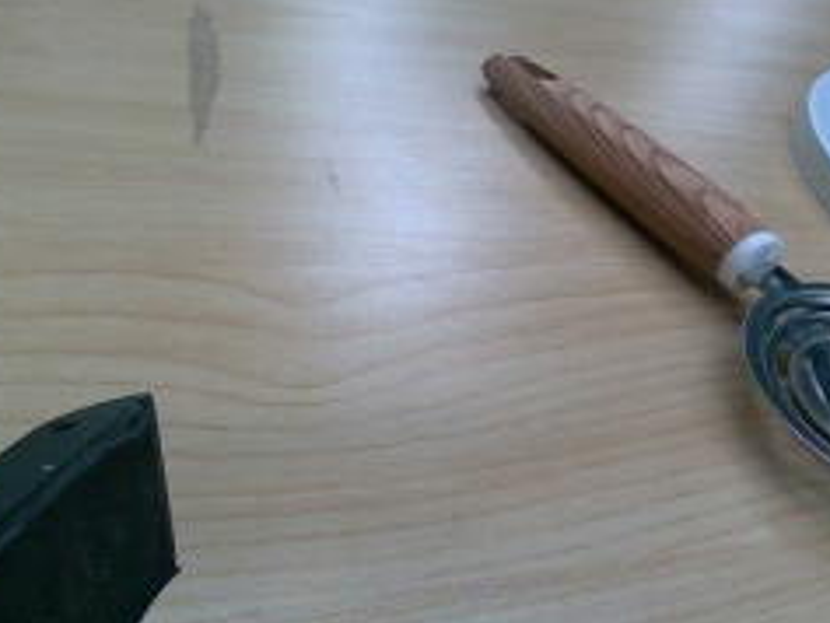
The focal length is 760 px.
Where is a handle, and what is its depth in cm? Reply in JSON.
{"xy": [674, 201], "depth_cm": 20.3}
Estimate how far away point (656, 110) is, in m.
0.276
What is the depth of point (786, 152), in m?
0.275
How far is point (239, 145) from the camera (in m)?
0.208
